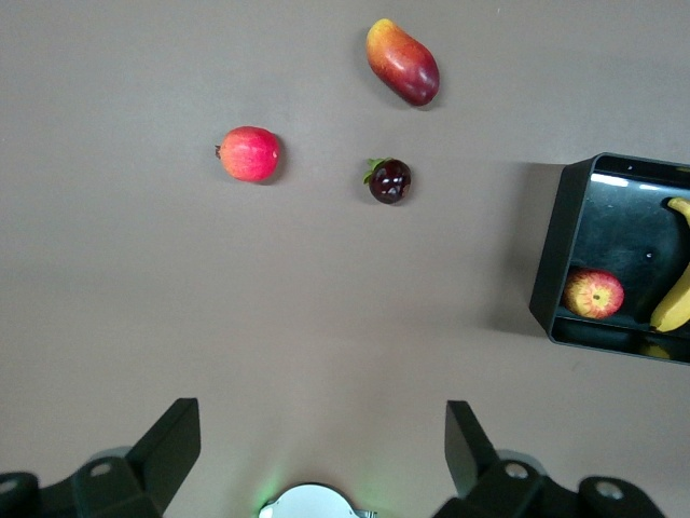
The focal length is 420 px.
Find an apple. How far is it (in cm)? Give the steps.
Pixel: (593, 291)
Endpoints: (589, 317), (599, 269)
Apparent size = √((599 − 589)² + (317 − 269)²) = 49 px
True size ≈ 6.8 cm
Depth = focal length × true size / apparent size = 420 × 6.8 / 49 = 58.3 cm
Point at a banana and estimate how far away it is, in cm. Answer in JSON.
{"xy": [672, 313], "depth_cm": 58.3}
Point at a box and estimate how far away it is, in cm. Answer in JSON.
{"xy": [611, 223], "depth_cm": 59.9}
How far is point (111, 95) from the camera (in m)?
0.613
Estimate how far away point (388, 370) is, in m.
0.667
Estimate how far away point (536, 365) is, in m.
0.649
